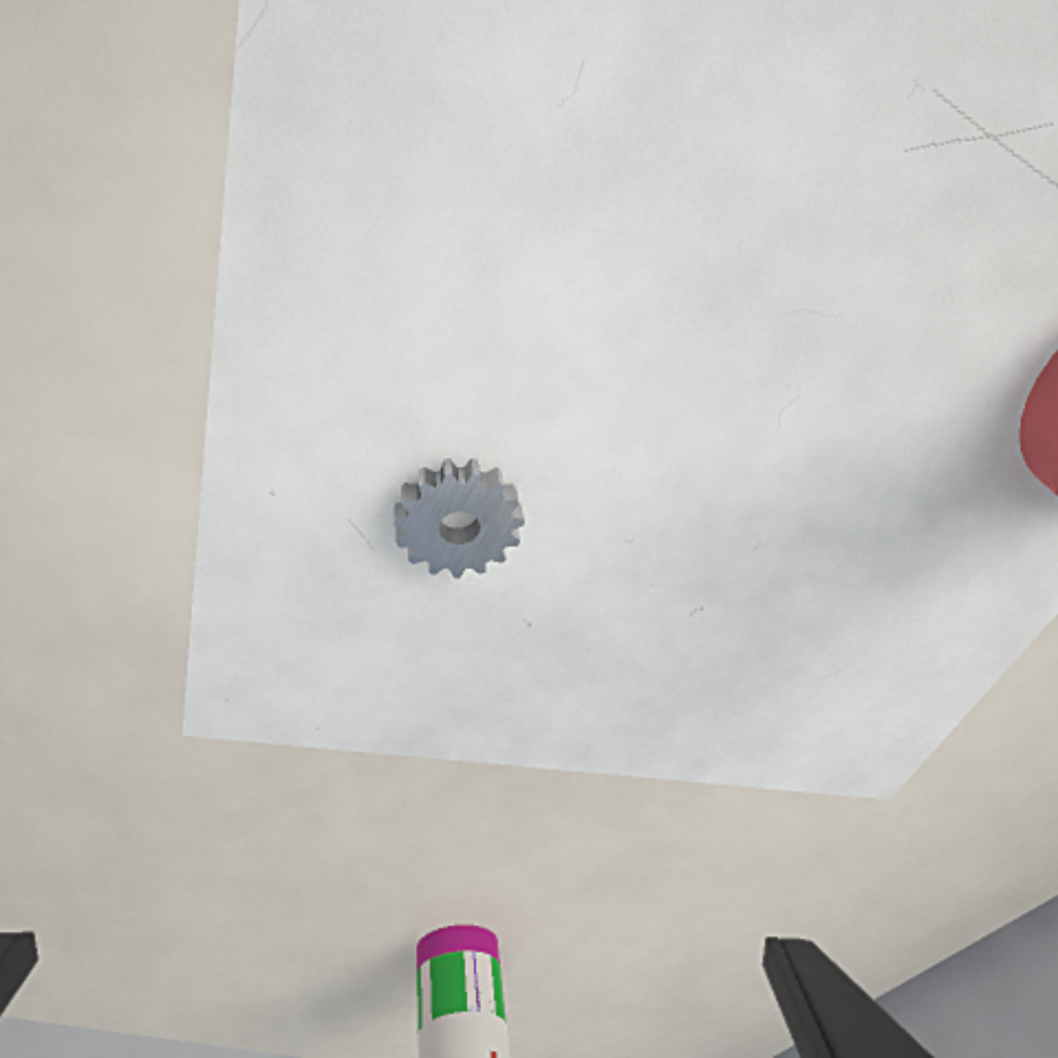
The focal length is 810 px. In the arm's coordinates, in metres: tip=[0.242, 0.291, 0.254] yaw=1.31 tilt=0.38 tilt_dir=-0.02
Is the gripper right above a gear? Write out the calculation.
Gear: at (452, 497)
Going straight down, the gripper lands at: (398, 353)
Error right in the picture ≈ 0.016 m
Error up in the picture ≈ -0.049 m
Picture right, in the arm's axes = (cos(yaw), sin(yaw)) = (cos(1.31), sin(1.31)) = (0.258, 0.966)
Picture up, in the arm's axes = (-sin(yaw), cos(yaw)) = (-0.966, 0.258)
Move = error right · picture right + error up · picture up = 0.016 · (0.258, 0.966) + (-0.049) · (-0.966, 0.258) = (0.051, 0.003) m
New position = tip + move = (0.242, 0.291) + (0.051, 0.003) = (0.293, 0.294) m
Distance to move = √(0.051² + 0.003²) = 0.051 m
Lined up (within 0.02 m)? 0.051 ≥ 0.02, so no
